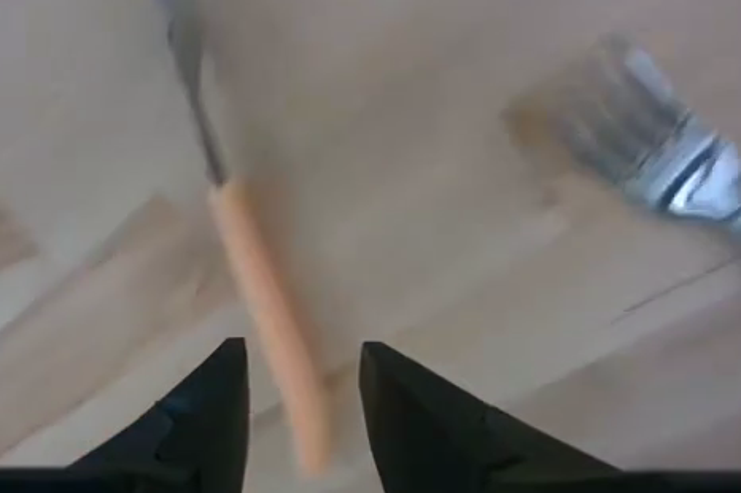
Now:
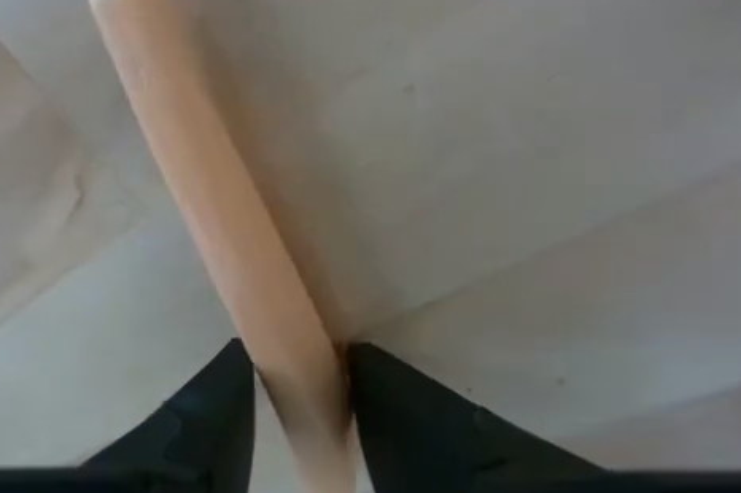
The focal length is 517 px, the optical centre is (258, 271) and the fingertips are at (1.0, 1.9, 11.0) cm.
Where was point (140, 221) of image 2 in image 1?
[233, 300]
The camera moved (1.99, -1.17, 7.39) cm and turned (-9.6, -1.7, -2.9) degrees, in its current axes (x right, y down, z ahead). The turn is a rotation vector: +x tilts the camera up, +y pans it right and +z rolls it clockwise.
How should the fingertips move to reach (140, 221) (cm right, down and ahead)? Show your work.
Match in image 1: (233, 300)
Lens distortion: small
Corrected for the turn = (233, 300) rotated by (9.6, 1.7, 2.9) degrees = (249, 212)
Disparity in x = 249 - 140 = 109 px
Pixels from centre = 249 - 258 = -9 px
Depth = (focal length · move right - pixels from centre · move ahead) / disparity = (517 · 1.99 - (-9) · 7.39) / 109 = (1028.83 - (-66.51)) / 109 = 1095.34 / 109 = 10.0 cm
Right of the camera = (x - centre x) · depth / focal length = (140 - 258) · 10.0 / 517 = -2.3 cm
Down from the camera = (y - centre y) · depth / focal length = (221 - 271) · 10.0 / 517 = -1.0 cm
From the fingertips = (right, down, depth) - fingertips = (-2.3, -1.0, 10.0) - (1.0, 1.9, 11.0) = (-3.3, -2.9, -1.0) cm
Would the fingertips close on that exact spot? no
